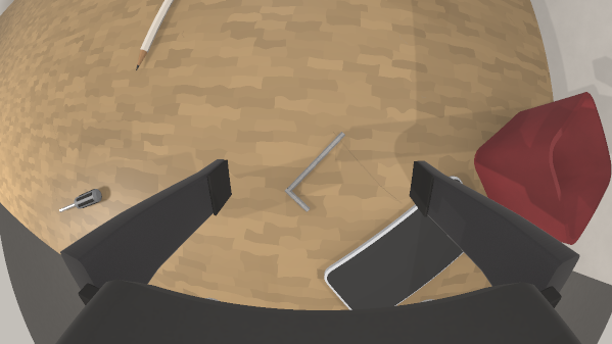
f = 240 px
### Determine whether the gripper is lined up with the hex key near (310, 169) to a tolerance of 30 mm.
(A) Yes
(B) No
A

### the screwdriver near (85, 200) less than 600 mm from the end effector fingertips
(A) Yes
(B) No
A

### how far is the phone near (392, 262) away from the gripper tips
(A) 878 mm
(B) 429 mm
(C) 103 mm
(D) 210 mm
C

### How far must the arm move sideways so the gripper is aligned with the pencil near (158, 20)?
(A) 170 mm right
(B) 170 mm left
B

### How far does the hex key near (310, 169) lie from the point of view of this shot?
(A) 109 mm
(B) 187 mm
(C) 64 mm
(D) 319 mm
B

